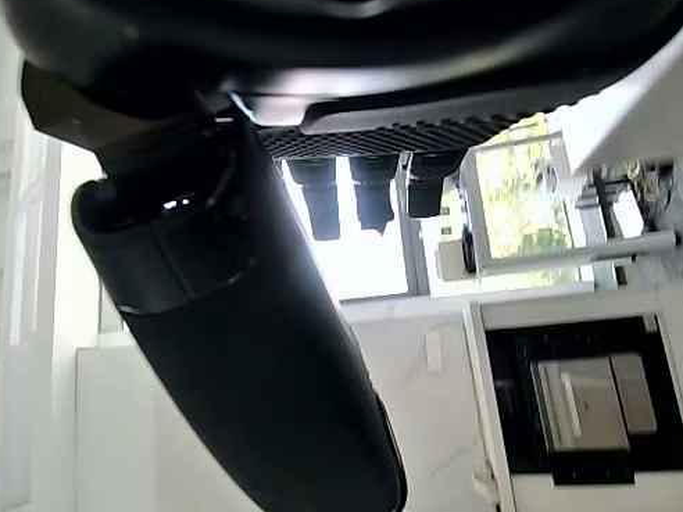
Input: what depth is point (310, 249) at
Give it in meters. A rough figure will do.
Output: Roughly 0.08 m from the viewpoint.
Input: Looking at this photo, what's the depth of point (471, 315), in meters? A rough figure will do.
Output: About 1.59 m.
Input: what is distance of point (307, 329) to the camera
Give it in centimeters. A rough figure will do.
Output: 7 cm, roughly.
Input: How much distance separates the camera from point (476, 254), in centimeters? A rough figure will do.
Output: Its depth is about 162 cm.
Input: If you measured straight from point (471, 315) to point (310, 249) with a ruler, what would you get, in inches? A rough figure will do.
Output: roughly 63 in
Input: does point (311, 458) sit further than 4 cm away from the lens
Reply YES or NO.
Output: YES
